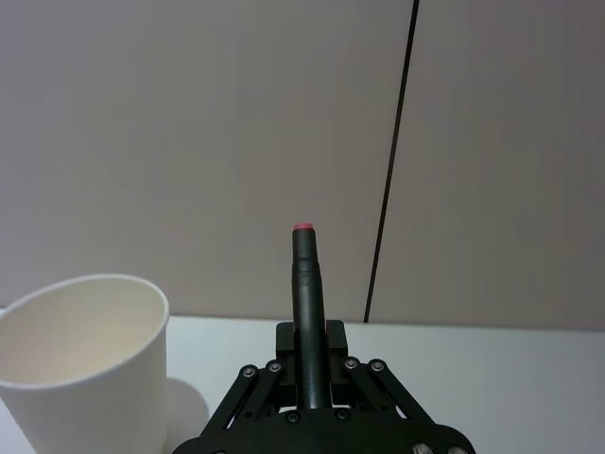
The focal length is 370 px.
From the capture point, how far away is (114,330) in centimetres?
24.1

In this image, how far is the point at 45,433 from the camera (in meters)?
0.173

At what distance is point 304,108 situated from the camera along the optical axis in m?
0.287

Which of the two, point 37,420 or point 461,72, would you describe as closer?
point 37,420

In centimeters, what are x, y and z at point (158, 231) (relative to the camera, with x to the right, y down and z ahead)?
(-12.8, 0.3, 33.5)

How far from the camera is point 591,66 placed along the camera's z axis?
267mm

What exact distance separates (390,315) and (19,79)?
0.374 m

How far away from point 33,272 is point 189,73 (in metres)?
0.248

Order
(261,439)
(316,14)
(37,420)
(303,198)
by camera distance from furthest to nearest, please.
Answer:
(303,198) → (316,14) → (37,420) → (261,439)

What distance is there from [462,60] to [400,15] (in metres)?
0.056

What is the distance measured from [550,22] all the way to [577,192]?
0.451ft

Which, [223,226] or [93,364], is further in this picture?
[223,226]

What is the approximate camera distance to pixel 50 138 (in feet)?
0.986

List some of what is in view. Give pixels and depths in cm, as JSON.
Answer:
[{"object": "dark red-tipped pen", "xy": [304, 284], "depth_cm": 17.2}, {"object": "pen holder", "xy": [79, 363], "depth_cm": 23.1}]

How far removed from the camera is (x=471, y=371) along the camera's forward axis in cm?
32.3

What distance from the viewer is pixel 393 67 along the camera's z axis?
0.894 ft

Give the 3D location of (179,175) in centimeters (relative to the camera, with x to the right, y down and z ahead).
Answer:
(-10.1, -4.4, 31.2)

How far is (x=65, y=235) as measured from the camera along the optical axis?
0.338 m
